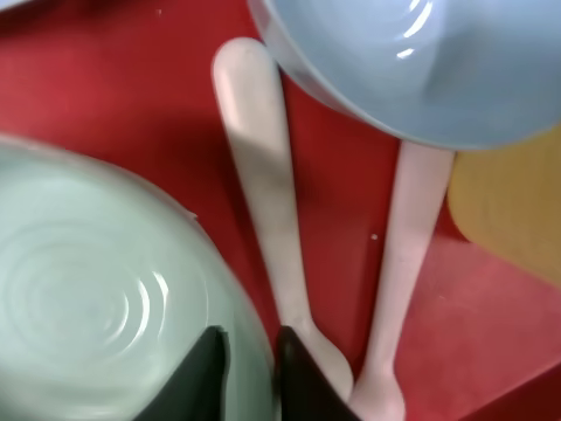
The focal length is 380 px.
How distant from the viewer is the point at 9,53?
10.8 cm

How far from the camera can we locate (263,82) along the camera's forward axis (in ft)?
0.414

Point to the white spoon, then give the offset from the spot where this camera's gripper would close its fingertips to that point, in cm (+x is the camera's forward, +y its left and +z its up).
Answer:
(258, 176), offset (3.8, 0.0, 4.6)

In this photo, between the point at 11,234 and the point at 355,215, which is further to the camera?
the point at 355,215

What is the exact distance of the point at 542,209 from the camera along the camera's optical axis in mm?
110

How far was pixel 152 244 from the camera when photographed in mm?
118

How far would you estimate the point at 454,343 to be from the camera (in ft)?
0.559

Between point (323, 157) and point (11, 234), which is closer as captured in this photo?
point (11, 234)

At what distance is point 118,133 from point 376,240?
0.103m

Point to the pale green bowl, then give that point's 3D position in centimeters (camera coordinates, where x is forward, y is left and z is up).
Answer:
[42, 281], at (11.2, 7.4, -2.2)

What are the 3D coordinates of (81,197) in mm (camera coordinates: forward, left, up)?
(110, 60, 4)

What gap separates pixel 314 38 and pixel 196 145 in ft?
0.175

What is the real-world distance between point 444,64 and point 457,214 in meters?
0.056

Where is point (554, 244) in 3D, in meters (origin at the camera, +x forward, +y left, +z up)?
(0.109, -0.075, -0.010)

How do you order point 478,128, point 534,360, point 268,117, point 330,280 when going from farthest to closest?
point 534,360 > point 330,280 > point 268,117 > point 478,128

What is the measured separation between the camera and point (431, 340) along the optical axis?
0.547ft

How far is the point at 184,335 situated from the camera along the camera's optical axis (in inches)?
4.70

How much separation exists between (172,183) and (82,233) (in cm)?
3.3

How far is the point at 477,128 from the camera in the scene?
10.6 cm
